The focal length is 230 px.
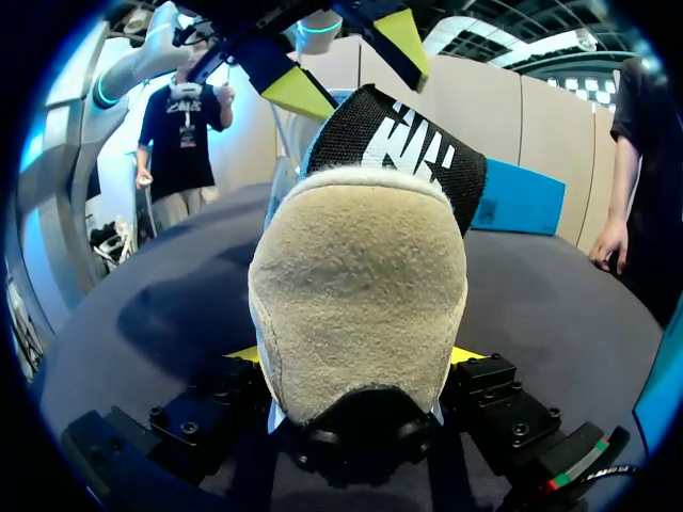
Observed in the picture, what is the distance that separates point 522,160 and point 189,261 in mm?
2230

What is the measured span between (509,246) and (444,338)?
0.359 meters

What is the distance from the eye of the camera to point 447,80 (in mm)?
1290

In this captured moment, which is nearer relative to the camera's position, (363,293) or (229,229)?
(363,293)

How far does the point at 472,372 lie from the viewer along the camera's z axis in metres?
0.066

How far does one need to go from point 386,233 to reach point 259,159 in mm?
2098

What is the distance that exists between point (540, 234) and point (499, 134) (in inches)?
64.02

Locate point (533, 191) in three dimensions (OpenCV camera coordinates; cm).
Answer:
(37.4, -15.1, 35.1)

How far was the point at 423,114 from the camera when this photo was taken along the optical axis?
4.830 ft

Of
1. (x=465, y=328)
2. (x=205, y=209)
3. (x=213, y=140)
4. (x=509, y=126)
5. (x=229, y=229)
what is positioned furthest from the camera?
(x=213, y=140)

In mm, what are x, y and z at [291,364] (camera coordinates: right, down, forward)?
(-19, 30, 59)

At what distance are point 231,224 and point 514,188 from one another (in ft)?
1.845

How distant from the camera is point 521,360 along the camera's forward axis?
0.128m

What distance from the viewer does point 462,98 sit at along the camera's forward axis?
52.89 inches

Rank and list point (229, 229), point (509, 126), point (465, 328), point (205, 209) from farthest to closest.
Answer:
point (509, 126), point (205, 209), point (229, 229), point (465, 328)

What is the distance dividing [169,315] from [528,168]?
228.8 cm

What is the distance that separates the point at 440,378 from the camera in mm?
64

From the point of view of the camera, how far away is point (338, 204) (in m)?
0.051

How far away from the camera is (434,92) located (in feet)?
4.501

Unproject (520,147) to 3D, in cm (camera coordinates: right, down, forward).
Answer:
(141.9, -99.6, 137.6)

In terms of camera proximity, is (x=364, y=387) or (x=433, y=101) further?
(x=433, y=101)

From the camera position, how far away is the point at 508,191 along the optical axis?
35.1 cm

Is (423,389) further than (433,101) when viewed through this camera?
No
